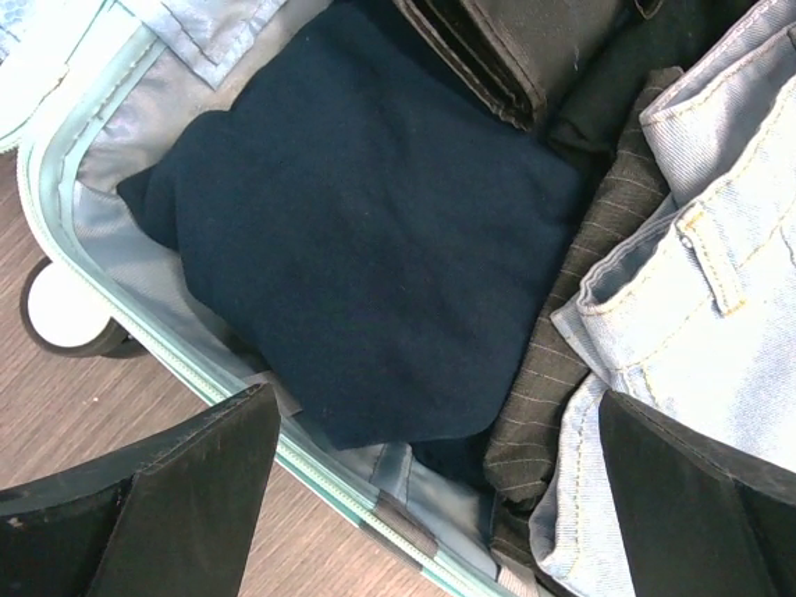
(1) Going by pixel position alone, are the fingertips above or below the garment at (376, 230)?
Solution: below
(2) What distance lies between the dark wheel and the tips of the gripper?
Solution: ~22.0 centimeters
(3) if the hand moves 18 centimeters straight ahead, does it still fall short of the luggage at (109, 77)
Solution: no
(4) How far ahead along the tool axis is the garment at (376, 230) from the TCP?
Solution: ~10.4 centimeters
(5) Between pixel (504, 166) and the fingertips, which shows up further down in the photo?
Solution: the fingertips
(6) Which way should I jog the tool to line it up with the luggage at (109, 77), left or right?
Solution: left
